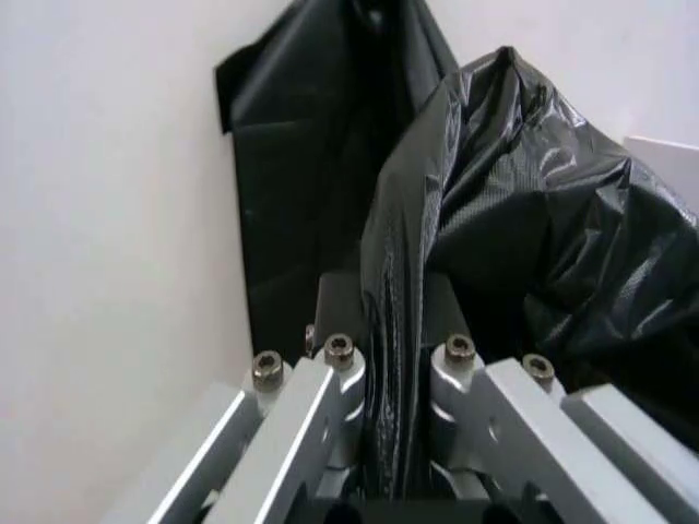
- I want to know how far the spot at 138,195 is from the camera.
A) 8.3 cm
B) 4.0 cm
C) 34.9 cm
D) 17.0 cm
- C)
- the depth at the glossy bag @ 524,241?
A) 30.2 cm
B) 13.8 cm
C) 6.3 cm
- B)
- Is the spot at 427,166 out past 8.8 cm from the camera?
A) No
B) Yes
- B)
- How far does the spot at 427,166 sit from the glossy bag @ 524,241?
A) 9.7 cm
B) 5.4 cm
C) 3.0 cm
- B)
